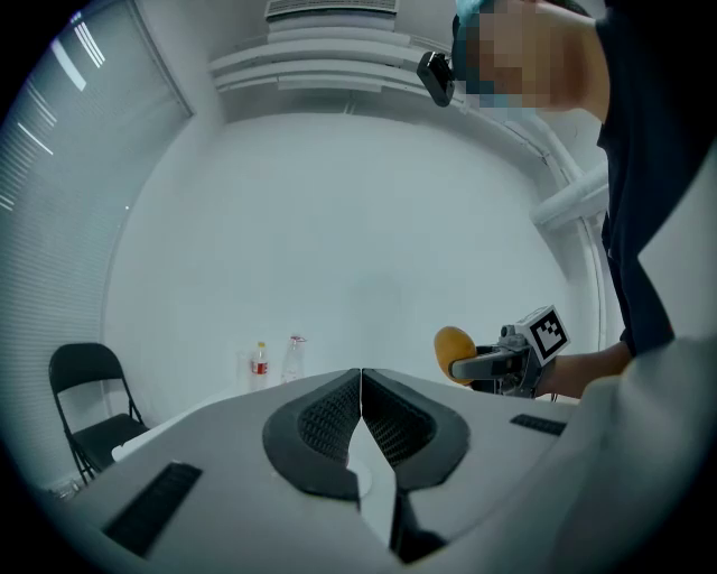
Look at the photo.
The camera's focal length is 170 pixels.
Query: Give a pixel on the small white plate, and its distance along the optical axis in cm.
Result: not found
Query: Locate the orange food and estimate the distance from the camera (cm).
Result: (452, 354), 22.4 cm
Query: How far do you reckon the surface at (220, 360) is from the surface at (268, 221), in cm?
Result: 75.0
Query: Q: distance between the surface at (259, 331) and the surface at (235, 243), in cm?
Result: 47.9
